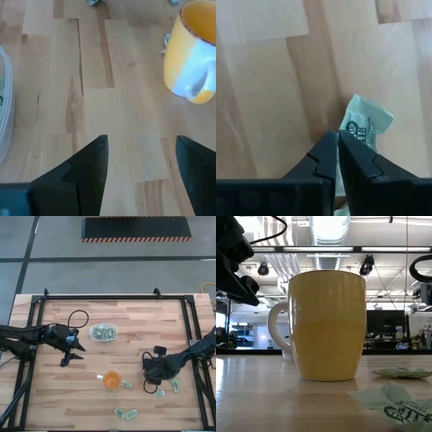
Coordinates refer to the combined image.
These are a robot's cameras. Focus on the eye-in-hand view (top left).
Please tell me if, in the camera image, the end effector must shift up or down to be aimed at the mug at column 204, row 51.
Up
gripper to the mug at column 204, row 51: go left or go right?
Right
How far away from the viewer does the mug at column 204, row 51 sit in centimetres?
About 19.3 cm
